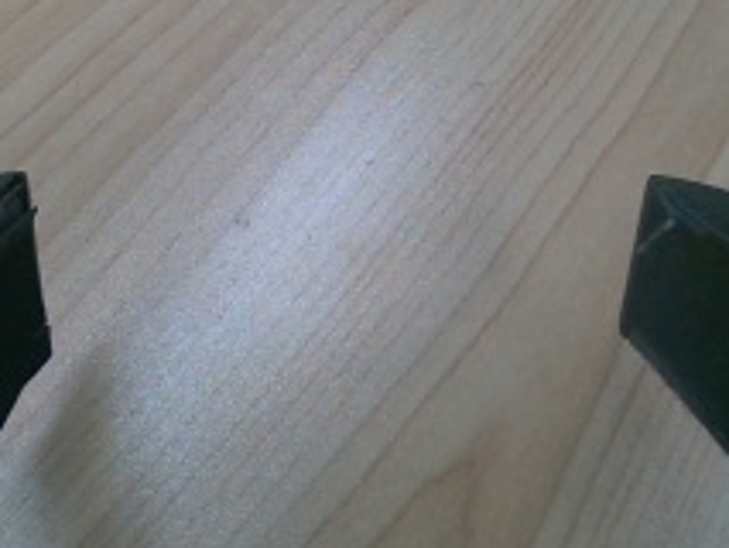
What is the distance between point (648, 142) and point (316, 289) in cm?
7.2

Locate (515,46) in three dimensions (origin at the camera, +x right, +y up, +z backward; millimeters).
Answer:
(31, 47, -155)

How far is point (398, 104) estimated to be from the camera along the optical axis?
14.5cm

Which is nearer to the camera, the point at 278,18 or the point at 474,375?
the point at 474,375

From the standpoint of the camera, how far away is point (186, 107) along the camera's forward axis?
0.139 m

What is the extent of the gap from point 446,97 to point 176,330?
0.229 ft

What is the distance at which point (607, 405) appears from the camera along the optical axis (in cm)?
12.5

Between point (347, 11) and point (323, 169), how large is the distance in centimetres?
4.0

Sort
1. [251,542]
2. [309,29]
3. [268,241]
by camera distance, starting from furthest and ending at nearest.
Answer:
[309,29]
[268,241]
[251,542]

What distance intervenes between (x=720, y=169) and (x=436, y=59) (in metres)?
0.058

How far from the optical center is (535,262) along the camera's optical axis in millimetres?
134

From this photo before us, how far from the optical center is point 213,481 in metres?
0.112

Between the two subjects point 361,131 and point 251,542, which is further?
point 361,131

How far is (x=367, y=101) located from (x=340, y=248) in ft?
0.108

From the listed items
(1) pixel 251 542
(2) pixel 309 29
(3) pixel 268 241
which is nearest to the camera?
(1) pixel 251 542

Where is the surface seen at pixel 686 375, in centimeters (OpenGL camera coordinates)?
(3.8, -1.2, -9.4)

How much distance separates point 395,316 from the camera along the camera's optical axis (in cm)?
12.7

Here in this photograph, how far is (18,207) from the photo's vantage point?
0.090 m

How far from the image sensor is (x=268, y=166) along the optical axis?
13.6 centimetres

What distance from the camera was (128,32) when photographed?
0.145 meters

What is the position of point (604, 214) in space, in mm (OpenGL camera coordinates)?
(43, 11, -140)
